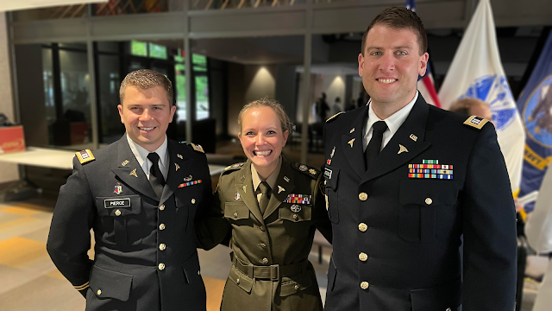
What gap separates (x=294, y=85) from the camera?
4.44 metres

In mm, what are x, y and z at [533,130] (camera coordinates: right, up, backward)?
(2504, 247, -3439)

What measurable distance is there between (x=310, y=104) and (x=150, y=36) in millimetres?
2563

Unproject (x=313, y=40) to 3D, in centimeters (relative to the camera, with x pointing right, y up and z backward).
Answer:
(45, 139, -429)

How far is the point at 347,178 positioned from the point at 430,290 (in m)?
0.45

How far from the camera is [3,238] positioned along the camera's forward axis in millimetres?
4238

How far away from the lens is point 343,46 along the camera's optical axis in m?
4.13

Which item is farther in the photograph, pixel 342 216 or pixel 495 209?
pixel 342 216

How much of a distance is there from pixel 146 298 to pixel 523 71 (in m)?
3.87

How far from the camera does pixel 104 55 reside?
5484 mm

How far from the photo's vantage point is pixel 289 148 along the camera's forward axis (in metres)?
4.71

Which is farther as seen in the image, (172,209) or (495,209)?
(172,209)

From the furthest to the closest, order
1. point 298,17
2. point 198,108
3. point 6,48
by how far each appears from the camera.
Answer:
point 6,48 > point 198,108 > point 298,17

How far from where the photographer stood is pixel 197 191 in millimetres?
1562

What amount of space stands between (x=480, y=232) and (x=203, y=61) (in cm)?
445

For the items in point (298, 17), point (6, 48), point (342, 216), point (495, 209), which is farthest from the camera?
point (6, 48)

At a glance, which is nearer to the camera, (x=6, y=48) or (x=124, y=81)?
(x=124, y=81)

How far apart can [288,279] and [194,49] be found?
4.15 meters

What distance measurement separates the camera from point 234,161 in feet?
16.9

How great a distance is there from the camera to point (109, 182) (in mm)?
1402

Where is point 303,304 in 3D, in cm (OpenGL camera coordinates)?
(11, -62, -147)

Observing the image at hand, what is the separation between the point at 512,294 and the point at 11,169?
297 inches

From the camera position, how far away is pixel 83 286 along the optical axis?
1553 millimetres
